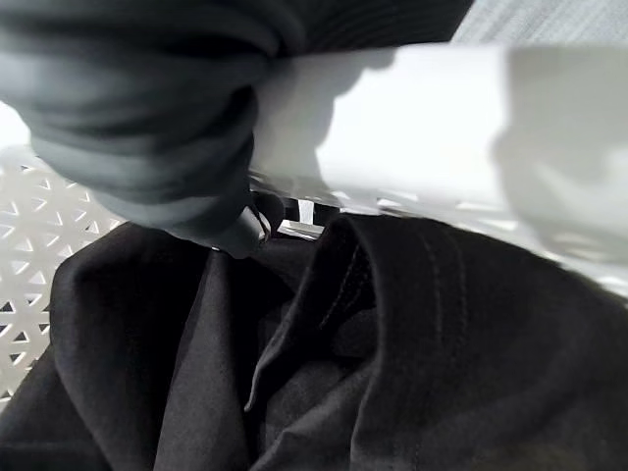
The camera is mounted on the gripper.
Prompt: Now determine: the point at (135, 444) or the point at (322, 41), which is farther from the camera?
Response: The point at (135, 444)

Prompt: The point at (607, 420) to the point at (538, 349), how far?
Response: About 20 mm

Prompt: How far is the point at (343, 183) located from the point at (322, 41)?
Response: About 29 mm

